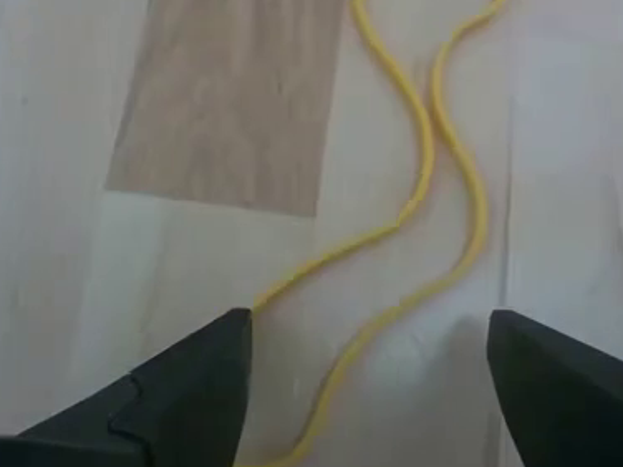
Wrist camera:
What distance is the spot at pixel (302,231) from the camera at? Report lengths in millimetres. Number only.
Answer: 114
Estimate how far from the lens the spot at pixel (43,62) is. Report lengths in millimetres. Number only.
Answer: 118
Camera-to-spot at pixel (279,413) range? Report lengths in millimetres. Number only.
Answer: 105
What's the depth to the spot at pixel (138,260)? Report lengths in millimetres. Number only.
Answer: 110
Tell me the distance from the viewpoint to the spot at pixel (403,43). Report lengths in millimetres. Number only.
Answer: 125
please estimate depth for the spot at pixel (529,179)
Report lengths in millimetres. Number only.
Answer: 119
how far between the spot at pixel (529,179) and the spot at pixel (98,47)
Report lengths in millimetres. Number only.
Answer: 100
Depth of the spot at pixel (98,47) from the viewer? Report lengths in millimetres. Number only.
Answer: 120
